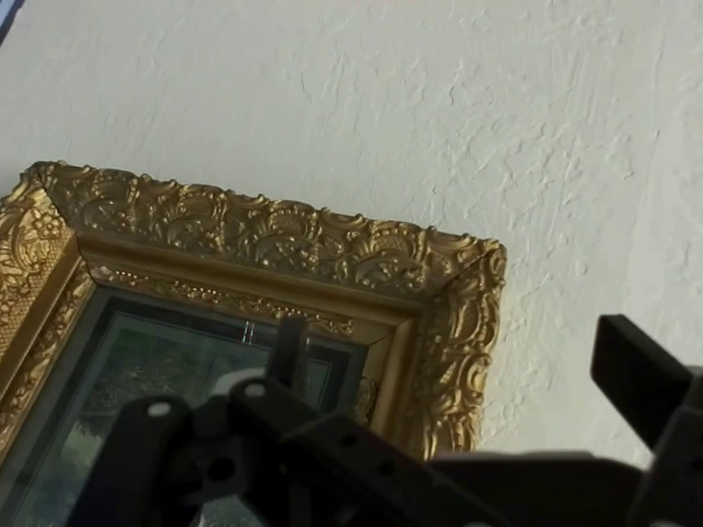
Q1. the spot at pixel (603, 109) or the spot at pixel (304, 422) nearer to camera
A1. spot at pixel (304, 422)

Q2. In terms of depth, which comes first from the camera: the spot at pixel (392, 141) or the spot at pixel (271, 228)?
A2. spot at pixel (271, 228)

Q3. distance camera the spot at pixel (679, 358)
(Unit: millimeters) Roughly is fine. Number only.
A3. 286

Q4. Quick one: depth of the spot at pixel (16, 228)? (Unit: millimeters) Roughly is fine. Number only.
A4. 317

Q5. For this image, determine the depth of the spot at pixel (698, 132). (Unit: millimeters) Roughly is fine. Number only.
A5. 336

